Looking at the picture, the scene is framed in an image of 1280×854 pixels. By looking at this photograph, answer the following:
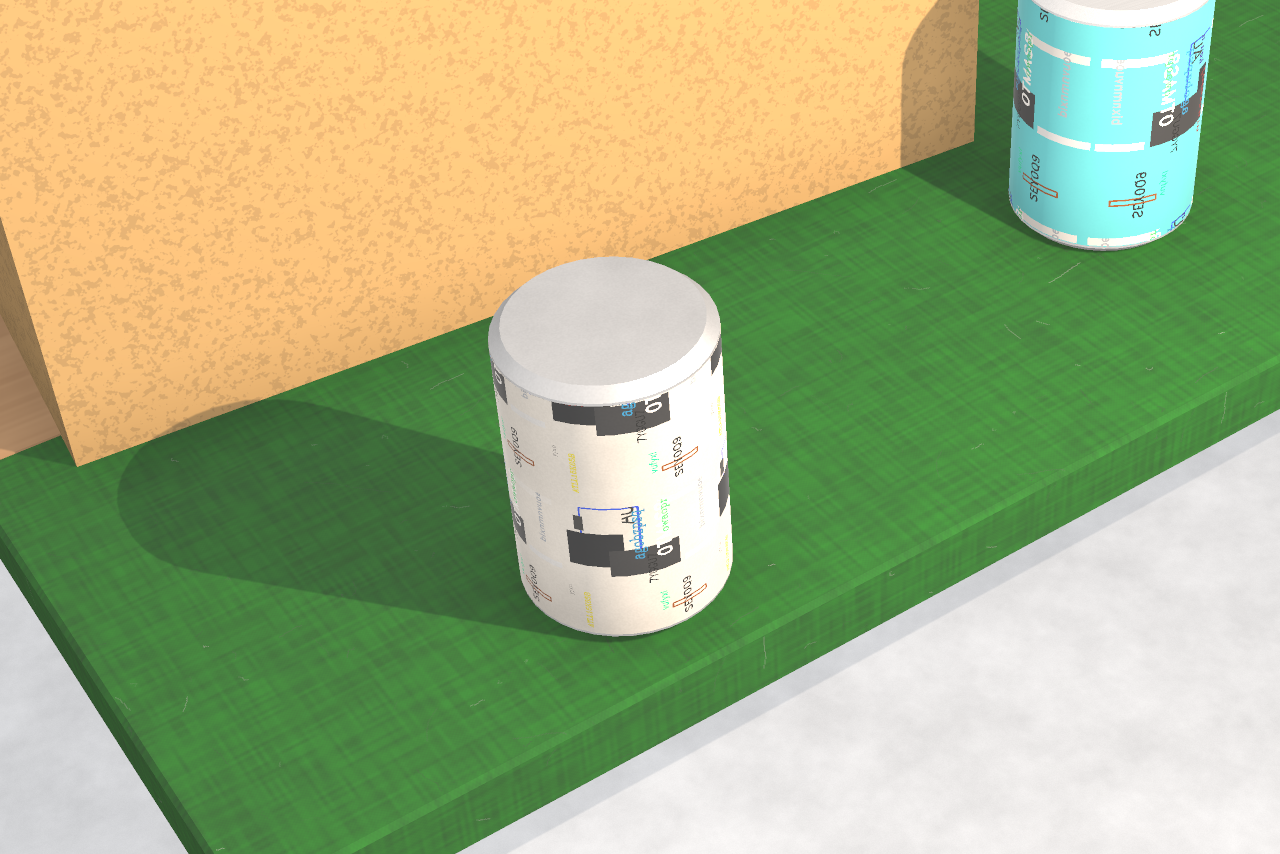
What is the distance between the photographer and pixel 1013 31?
3.401ft

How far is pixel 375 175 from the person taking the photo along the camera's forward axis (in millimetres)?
836

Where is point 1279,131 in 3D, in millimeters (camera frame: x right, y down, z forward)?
(272, -126, 962)

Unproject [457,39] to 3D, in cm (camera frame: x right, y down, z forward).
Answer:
(-6.6, -14.0, 81.9)

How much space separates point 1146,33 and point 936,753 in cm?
97.6

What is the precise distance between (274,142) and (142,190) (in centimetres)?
5.0

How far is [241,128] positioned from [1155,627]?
118.7 centimetres

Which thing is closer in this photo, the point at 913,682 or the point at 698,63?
the point at 698,63

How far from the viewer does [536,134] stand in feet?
2.82

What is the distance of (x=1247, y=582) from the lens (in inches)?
72.60

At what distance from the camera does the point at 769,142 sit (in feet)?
3.01

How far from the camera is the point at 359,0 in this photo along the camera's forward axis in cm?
79.0

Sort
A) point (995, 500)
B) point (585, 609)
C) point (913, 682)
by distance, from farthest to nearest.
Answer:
point (913, 682) → point (995, 500) → point (585, 609)

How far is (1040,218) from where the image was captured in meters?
0.91

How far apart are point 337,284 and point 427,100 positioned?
80 mm

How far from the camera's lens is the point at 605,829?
5.557ft

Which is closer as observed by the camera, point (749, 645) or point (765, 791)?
point (749, 645)

